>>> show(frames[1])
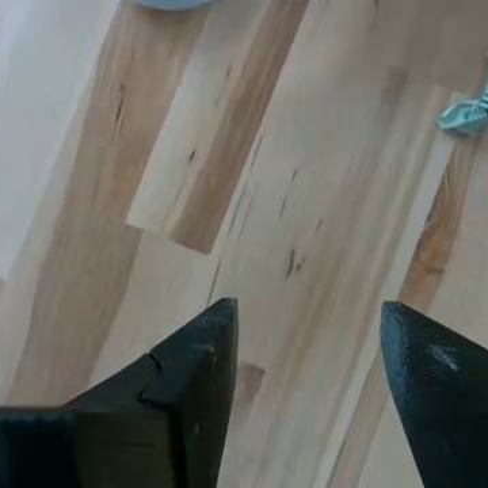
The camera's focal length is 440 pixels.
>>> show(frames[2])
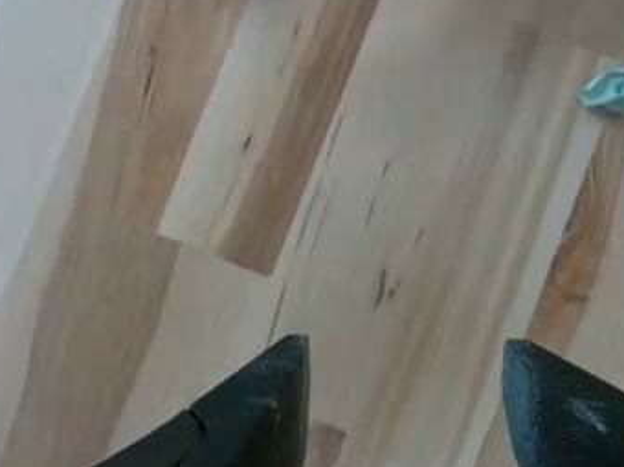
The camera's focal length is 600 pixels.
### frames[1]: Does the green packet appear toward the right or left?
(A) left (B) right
B

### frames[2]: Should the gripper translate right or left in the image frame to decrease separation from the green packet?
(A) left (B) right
B

